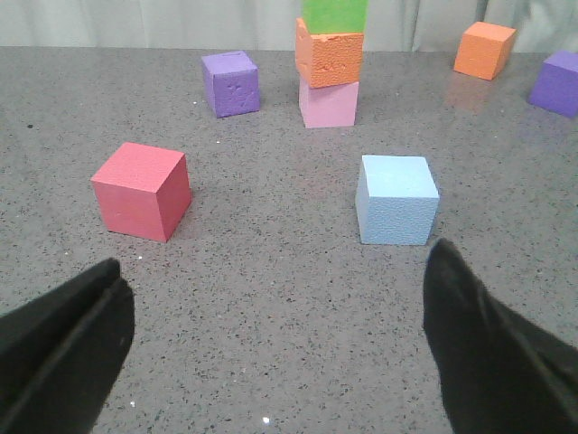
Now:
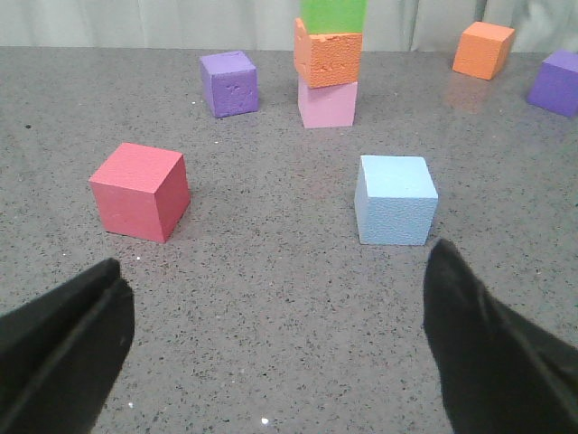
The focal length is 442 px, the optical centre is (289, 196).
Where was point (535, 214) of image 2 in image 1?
[536, 214]
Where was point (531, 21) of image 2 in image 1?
[532, 21]
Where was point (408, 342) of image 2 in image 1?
[409, 341]
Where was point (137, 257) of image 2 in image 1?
[139, 256]
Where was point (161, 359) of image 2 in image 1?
[162, 358]
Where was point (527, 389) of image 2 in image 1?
on the gripper
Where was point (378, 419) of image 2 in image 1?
[380, 419]
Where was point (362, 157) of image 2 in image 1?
[363, 157]
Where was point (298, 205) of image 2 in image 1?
[299, 205]
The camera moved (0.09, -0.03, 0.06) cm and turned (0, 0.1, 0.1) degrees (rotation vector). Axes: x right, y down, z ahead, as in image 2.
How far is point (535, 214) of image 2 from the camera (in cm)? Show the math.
In image 1: (536, 214)
Lens distortion: small
Without the rotation = (536, 214) rotated by (0, -0.1, -0.1) degrees = (535, 214)
Parallax in x = 535 - 535 = 0 px, too small to triangulate
Depth ≈ 44.3 cm
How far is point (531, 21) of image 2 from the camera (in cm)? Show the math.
In image 1: (532, 21)
Lens distortion: small
Without the rotation = (532, 21) rotated by (0, -0.1, -0.1) degrees = (531, 21)
Parallax in x = 531 - 531 = 0 px, too small to triangulate
Depth ≈ 73.0 cm
